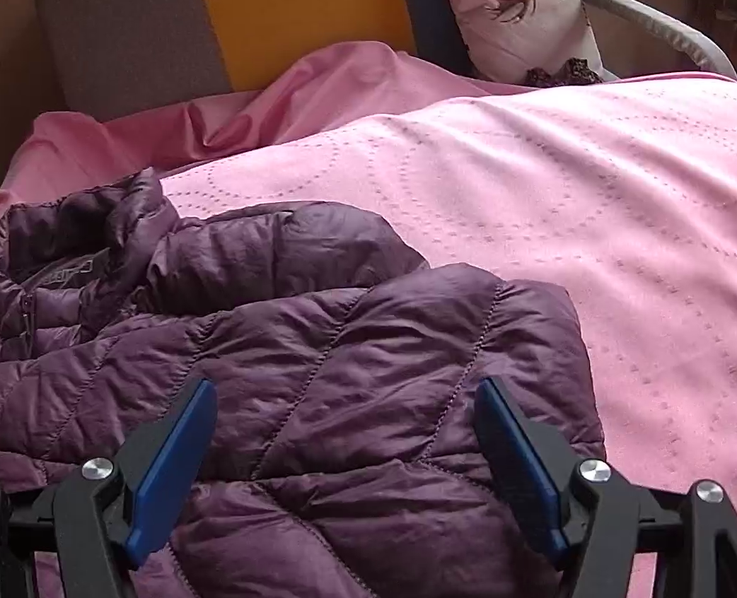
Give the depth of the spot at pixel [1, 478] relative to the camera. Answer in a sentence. It's about 12.8 cm away.
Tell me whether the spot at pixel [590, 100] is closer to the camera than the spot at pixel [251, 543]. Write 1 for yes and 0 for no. 0
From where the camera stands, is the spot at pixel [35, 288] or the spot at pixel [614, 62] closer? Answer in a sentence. The spot at pixel [35, 288] is the nearer one.
